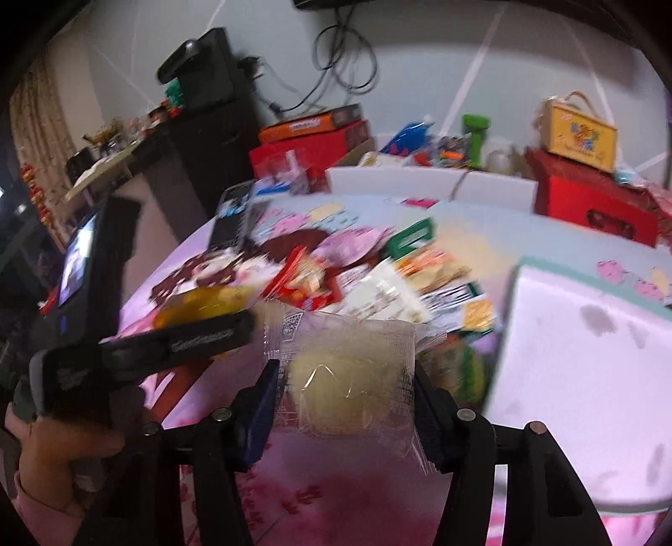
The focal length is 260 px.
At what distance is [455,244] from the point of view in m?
0.298

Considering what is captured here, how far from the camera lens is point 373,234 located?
0.256 metres

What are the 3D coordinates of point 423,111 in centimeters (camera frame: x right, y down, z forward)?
(23.0, -51.3, 55.6)

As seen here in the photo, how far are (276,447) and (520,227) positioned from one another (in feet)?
1.320

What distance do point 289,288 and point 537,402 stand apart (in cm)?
24.7

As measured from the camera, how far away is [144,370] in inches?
3.44

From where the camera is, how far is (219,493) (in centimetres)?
4.3

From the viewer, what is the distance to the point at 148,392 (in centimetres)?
23.1

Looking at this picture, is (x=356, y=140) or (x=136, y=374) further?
(x=356, y=140)

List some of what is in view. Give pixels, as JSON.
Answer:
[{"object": "clear pack", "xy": [348, 378]}]

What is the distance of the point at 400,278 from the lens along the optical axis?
21.7 centimetres

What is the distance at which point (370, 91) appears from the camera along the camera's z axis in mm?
569

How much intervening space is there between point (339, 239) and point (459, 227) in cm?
17.6

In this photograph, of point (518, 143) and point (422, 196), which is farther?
point (518, 143)

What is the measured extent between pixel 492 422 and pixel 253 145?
34.26 inches

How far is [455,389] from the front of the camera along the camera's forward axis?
0.146 meters

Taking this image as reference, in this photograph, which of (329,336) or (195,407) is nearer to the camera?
(329,336)

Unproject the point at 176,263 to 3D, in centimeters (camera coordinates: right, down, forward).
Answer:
(-30.8, -6.1, 41.3)
